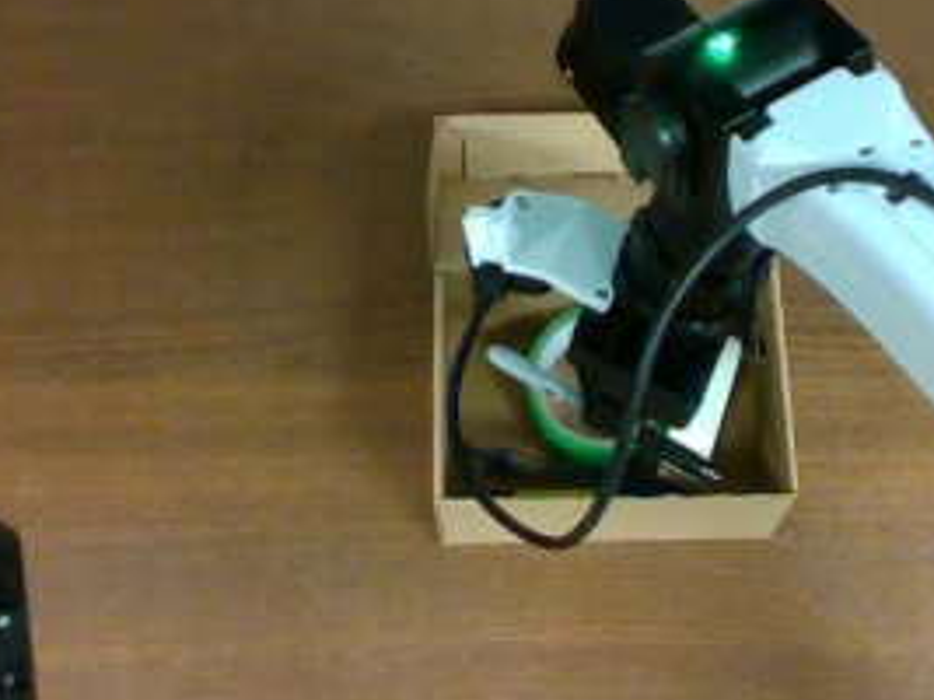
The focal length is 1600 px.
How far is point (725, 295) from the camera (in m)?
0.69
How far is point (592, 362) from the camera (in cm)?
70.3
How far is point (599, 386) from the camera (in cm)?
77.8
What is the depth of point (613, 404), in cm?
80.0
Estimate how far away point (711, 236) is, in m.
0.66
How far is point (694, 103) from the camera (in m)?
0.57
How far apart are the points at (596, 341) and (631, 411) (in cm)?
8.1
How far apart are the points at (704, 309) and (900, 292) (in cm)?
17.5
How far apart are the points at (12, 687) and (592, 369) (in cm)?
29.7
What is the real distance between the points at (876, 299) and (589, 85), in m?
0.20
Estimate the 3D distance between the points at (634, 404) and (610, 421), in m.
0.02
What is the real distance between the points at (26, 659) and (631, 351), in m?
0.31
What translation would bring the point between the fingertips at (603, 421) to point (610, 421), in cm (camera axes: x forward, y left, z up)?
-1.3, -0.3, 0.1
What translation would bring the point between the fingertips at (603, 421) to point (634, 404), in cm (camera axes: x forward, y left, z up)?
-2.8, -1.4, 1.1
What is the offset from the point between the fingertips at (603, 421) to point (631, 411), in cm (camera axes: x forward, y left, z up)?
-3.0, -1.2, 0.8
